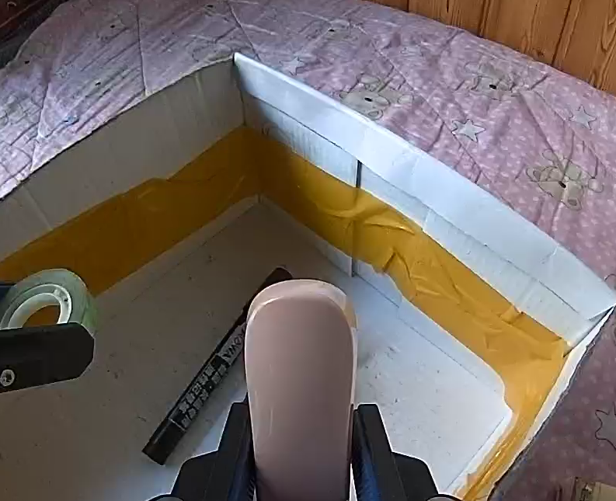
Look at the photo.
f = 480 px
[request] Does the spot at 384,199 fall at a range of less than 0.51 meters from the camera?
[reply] Yep.
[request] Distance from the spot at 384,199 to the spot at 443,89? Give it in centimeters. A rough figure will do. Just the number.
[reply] 25
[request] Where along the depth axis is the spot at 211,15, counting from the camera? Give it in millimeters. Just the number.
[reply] 525
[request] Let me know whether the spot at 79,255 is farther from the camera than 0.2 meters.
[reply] Yep.
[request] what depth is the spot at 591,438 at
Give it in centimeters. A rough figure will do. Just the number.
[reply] 23
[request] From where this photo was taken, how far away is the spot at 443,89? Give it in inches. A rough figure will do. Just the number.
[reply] 16
